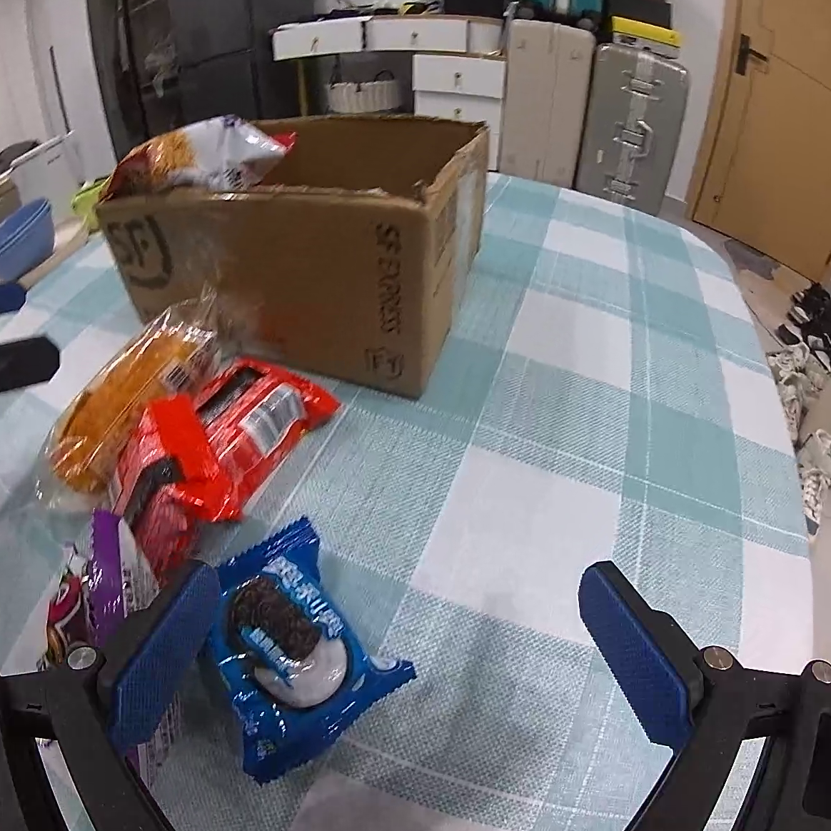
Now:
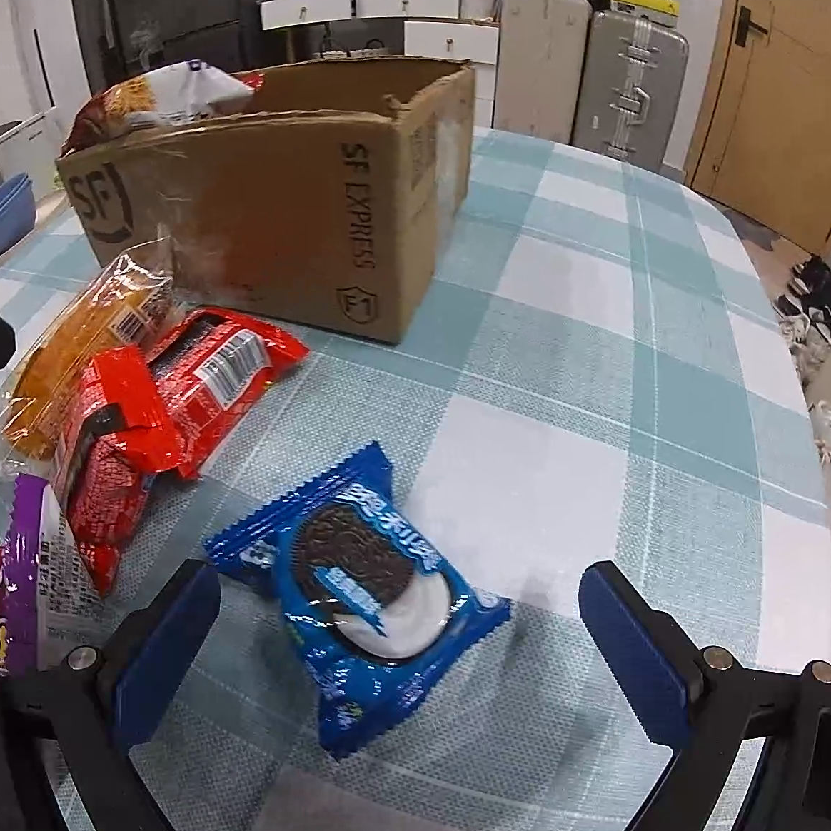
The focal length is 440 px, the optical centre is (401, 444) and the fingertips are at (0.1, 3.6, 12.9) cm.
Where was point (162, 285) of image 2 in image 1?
[207, 341]
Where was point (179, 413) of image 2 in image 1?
[226, 459]
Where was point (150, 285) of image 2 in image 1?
[195, 340]
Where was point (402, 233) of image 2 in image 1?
[426, 304]
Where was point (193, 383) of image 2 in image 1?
[238, 432]
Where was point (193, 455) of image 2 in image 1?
[238, 497]
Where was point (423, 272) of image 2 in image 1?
[441, 331]
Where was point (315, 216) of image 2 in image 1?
[350, 286]
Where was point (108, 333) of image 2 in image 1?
[158, 383]
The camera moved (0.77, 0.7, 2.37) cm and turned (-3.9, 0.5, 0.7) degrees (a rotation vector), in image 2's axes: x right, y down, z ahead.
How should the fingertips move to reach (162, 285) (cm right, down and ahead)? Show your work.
In image 1: (207, 341)
Lens distortion: too large to triangulate
Depth ~ 14.9 cm
Right of the camera ~ -9.6 cm
Down from the camera ~ -6.4 cm
Offset = (right, down, depth) - fingertips = (-9.6, -6.4, 14.9) - (0.1, 3.6, 12.9) = (-9.7, -10.0, 2.0) cm
Between the fingers? no
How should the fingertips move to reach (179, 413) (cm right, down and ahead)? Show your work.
In image 1: (226, 459)
Lens distortion: too large to triangulate
Depth ~ 14.2 cm
Right of the camera ~ -7.9 cm
Down from the camera ~ -1.1 cm
Offset = (right, down, depth) - fingertips = (-7.9, -1.1, 14.2) - (0.1, 3.6, 12.9) = (-8.0, -4.7, 1.3) cm
Between the fingers? no
